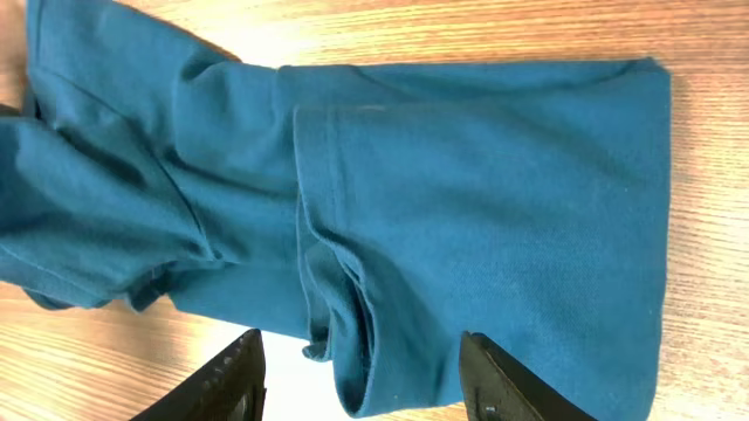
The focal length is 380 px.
[request] How much space is there between your fingertips and the blue garment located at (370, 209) (m)?
[reply] ~0.113 m
